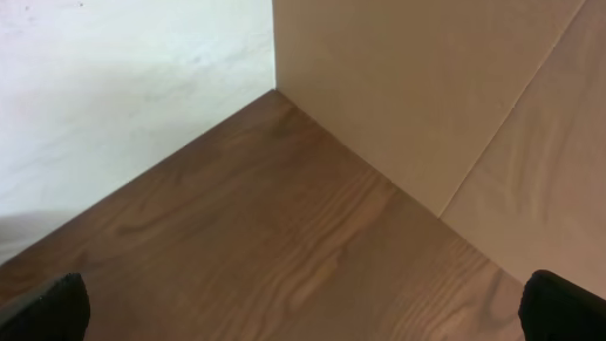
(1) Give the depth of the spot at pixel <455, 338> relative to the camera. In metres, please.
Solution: Approx. 0.53 m
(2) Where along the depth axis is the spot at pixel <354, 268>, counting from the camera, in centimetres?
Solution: Approx. 58 cm
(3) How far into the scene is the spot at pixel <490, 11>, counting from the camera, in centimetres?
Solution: Approx. 36 cm
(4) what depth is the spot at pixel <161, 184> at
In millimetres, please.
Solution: Approx. 666 mm
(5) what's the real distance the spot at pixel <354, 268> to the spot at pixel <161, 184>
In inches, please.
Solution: Approx. 14 in
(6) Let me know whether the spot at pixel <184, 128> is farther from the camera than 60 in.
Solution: No
